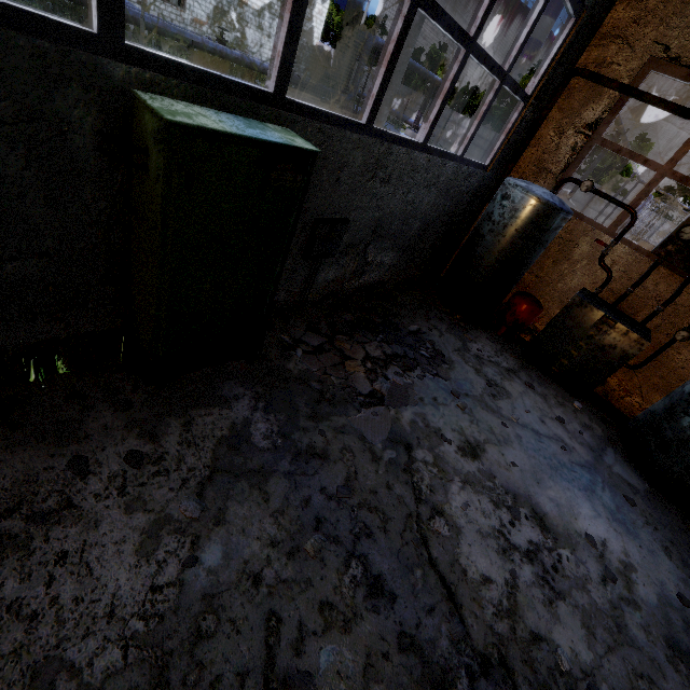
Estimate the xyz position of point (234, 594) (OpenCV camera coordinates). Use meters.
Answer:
(-0.82, 1.85, 2.56)

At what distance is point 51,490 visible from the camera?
102 inches

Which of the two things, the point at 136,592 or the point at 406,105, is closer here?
the point at 136,592

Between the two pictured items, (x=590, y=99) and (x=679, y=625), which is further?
(x=590, y=99)

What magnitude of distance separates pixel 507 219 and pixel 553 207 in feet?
2.46

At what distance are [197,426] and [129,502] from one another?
2.80 ft

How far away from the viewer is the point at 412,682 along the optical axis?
2.57 meters

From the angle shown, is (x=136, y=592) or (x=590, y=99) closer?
(x=136, y=592)

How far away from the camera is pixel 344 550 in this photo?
121 inches

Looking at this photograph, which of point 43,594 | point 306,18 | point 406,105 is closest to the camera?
point 43,594

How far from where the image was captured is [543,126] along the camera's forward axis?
22.7ft

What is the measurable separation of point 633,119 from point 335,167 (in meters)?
104

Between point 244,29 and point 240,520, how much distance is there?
30.6 meters

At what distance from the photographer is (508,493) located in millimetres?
4348

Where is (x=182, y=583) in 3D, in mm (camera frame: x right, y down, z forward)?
(-1170, 1722, 2488)

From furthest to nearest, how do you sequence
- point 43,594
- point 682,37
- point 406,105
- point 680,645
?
point 406,105
point 682,37
point 680,645
point 43,594

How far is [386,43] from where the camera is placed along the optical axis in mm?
3504

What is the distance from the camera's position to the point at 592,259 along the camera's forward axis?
696 centimetres

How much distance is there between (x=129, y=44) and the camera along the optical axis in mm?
2145

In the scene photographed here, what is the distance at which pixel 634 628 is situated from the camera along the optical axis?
3629 millimetres

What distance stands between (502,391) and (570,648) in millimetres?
3549

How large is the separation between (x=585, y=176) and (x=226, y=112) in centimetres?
965

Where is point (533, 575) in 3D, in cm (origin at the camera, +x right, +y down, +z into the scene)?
(198, 242, 363)
